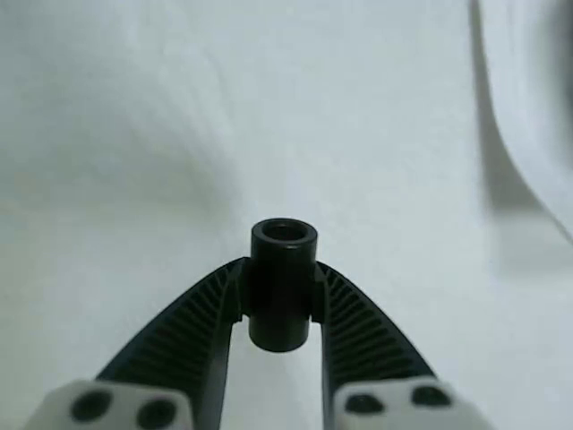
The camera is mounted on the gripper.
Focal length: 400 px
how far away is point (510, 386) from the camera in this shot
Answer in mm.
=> Around 204 mm
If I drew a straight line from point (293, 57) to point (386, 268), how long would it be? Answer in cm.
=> Around 9.8 cm
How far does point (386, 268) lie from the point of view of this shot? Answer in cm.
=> Around 18.3 cm
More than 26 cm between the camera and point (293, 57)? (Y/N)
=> N
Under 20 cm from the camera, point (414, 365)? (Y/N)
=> Y
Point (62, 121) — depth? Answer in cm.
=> Around 16.4 cm
